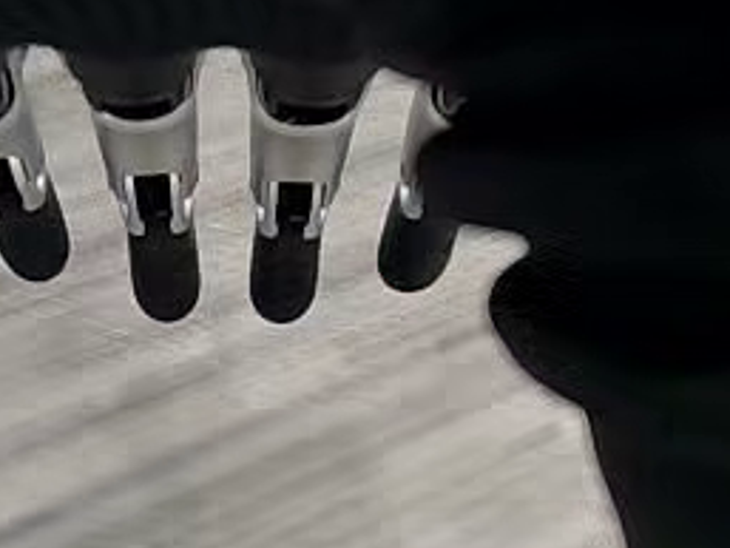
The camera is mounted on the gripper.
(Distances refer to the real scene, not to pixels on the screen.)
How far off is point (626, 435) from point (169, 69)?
8.4 cm

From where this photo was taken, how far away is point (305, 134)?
15.2 cm

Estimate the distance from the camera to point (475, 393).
66.3 cm

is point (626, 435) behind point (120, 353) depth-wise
no

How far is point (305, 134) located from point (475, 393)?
53.1 cm

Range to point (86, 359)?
54.3 cm

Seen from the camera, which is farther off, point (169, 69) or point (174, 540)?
point (174, 540)

